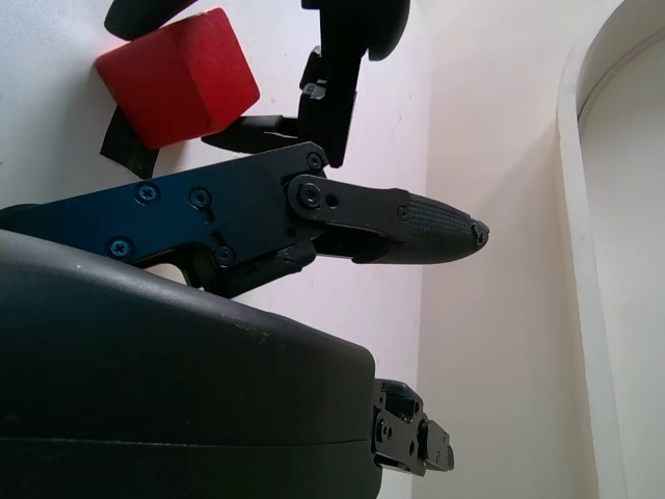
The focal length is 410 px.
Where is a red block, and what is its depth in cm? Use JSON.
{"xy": [181, 82], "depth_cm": 18.3}
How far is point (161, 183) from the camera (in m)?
0.077
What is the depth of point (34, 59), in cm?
17.1
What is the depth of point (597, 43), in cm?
80.8
